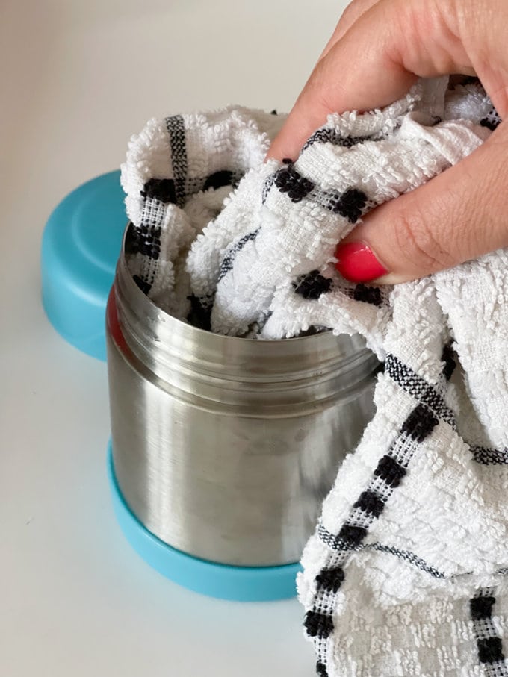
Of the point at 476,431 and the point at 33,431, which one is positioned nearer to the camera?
the point at 476,431

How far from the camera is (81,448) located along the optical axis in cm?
41

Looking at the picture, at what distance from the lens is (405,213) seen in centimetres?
25

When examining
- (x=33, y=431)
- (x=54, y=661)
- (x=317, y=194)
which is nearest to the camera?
(x=317, y=194)

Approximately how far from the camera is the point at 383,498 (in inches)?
10.9

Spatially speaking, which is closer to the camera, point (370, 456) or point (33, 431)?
point (370, 456)

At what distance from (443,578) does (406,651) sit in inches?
1.4

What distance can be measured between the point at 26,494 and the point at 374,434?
0.19 m

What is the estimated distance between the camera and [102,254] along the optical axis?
44cm

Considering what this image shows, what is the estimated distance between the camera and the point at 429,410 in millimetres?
267

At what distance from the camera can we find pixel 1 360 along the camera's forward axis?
1.48ft

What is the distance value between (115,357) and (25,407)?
0.43 ft

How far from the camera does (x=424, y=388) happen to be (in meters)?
0.27

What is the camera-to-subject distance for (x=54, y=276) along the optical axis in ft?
1.47

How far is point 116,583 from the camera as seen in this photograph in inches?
14.1

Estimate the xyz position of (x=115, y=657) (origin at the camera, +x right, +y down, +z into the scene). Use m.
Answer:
(-0.05, 0.13, 0.33)

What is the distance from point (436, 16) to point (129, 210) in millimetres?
121

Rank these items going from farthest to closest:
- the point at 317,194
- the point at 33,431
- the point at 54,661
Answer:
the point at 33,431
the point at 54,661
the point at 317,194

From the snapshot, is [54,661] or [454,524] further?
[54,661]

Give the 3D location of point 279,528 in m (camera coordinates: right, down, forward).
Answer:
(0.01, 0.07, 0.32)

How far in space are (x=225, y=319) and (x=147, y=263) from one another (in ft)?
0.11

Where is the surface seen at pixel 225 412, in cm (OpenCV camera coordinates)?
(-1, 3, 28)

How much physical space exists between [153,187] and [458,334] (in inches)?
4.5
